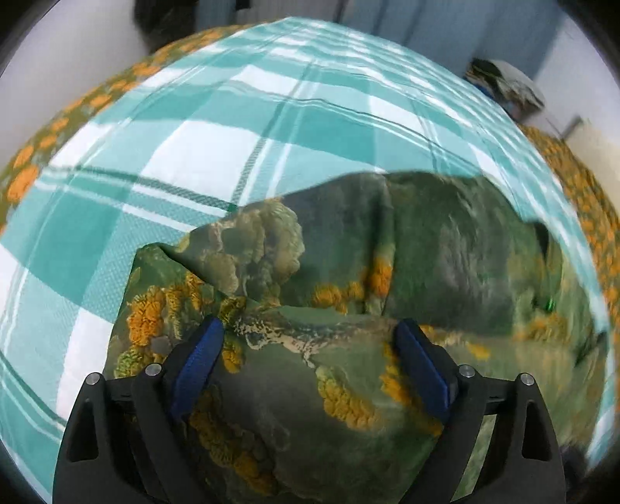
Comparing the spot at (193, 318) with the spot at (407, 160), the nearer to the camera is the spot at (193, 318).
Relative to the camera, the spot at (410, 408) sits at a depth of 6.9 centimeters.
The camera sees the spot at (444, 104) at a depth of 37.5 centimeters.
